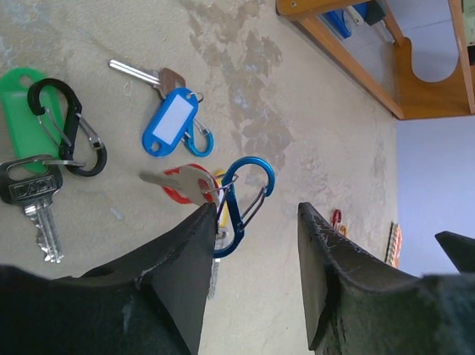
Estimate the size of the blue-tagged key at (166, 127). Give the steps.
Actual size ≈ 4.9 cm
Edge pixels: (150, 154), (191, 91)
Size in the image = √((191 − 150)² + (154 − 91)²) = 75 px
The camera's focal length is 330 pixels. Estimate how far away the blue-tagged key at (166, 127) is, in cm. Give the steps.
Distance from the camera = focal length × actual size ÷ size in the image = 330 × 4.9 ÷ 75 = 21.6 cm
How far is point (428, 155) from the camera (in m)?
0.75
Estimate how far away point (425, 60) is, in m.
0.72
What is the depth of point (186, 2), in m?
0.23
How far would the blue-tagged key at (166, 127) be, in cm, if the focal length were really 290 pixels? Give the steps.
Distance from the camera = focal length × actual size ÷ size in the image = 290 × 4.9 ÷ 75 = 18.9 cm
